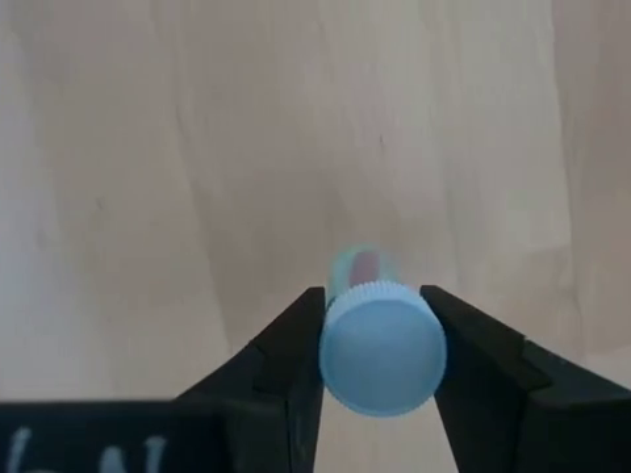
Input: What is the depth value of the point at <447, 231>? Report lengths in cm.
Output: About 16.1 cm
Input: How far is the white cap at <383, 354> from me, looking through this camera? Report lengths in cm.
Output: About 8.3 cm
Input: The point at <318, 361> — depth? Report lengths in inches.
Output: About 3.3 in
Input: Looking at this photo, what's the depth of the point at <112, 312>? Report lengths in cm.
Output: About 16.8 cm
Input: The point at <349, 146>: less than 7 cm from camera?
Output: No
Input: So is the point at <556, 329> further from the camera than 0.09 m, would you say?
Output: Yes
